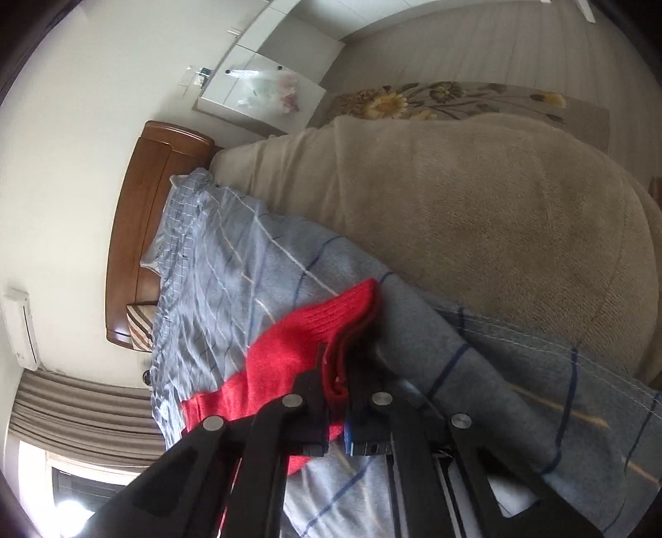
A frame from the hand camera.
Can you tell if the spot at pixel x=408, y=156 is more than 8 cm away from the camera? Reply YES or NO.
YES
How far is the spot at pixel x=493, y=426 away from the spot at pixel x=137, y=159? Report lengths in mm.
1969 mm
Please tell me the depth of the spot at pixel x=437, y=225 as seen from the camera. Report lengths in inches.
Depth: 5.0 in.
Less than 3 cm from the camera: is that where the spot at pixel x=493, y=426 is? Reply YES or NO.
NO
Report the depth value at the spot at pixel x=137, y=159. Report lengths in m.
The camera is 1.164 m from the spot at pixel x=137, y=159.
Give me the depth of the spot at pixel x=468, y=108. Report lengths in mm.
Around 622 mm.
